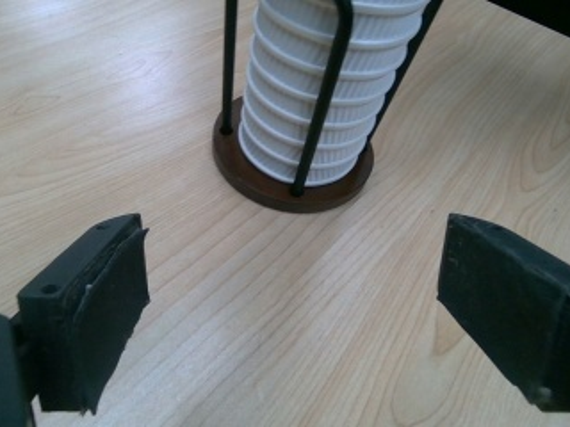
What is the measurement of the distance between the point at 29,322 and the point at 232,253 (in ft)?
0.49

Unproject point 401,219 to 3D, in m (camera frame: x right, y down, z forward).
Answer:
(0.072, 0.004, 0.249)

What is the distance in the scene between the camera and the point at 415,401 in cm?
18.3

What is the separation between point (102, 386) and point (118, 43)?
308mm

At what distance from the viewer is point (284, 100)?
193 millimetres

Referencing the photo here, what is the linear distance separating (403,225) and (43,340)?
21.8 cm

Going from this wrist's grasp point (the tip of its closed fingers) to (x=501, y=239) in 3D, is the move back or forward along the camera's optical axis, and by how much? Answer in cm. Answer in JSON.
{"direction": "back", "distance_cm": 2.9}

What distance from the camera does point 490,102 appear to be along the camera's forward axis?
354mm

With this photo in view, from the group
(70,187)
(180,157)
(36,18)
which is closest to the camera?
(70,187)

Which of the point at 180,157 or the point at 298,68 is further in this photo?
the point at 180,157

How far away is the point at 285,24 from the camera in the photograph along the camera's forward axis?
0.17 m

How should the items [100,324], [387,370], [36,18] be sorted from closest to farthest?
1. [100,324]
2. [387,370]
3. [36,18]

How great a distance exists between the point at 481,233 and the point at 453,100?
0.29 m

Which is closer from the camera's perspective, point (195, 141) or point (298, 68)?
point (298, 68)

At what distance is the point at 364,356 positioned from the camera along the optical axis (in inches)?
7.51

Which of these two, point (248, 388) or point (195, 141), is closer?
point (248, 388)

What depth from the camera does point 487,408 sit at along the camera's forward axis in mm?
187

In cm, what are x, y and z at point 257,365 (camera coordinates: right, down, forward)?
(-1.3, 7.0, 17.8)

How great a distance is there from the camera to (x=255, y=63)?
0.19 metres

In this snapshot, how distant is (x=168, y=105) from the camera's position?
0.27m

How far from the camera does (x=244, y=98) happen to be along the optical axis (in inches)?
8.71

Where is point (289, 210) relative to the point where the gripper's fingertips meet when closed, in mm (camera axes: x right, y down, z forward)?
(2, -9, 118)

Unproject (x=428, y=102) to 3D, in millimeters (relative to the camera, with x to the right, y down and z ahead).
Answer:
(120, -94, 335)

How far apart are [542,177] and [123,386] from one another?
1.027ft

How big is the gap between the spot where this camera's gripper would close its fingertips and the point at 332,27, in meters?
0.10

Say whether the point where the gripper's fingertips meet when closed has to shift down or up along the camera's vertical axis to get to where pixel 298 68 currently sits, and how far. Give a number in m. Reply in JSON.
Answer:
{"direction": "up", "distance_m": 0.073}

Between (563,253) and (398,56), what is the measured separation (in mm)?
175
